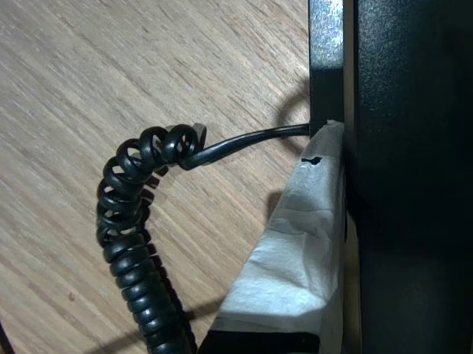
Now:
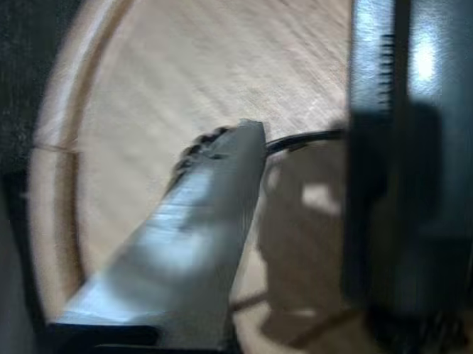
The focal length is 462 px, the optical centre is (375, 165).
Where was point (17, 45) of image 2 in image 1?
out of view
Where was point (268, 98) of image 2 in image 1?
[201, 71]
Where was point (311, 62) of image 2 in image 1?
[253, 19]
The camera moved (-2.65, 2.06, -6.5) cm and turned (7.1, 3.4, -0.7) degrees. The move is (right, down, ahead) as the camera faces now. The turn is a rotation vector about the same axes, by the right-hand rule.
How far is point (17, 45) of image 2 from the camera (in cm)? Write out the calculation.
Match in image 1: out of view, so can't triangulate
Depth by eye ≈ 45.8 cm
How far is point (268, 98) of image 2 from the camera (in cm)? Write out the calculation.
Match in image 1: (201, 71)
Lens distortion: small
Corrected for the turn = (201, 71) rotated by (-7.1, -3.4, 0.7) degrees = (173, 126)
Disparity in x = 173 - 268 = -95 px
Pixels from centre = 173 - 375 = -202 px
Depth = (focal length · move right - pixels from centre · move ahead) / disparity = (462 · (-2.65) - (-202) · (-6.5)) / (-95) = (-1224.3 - 1313) / (-95) = -2537.3 / (-95) = 26.7 cm
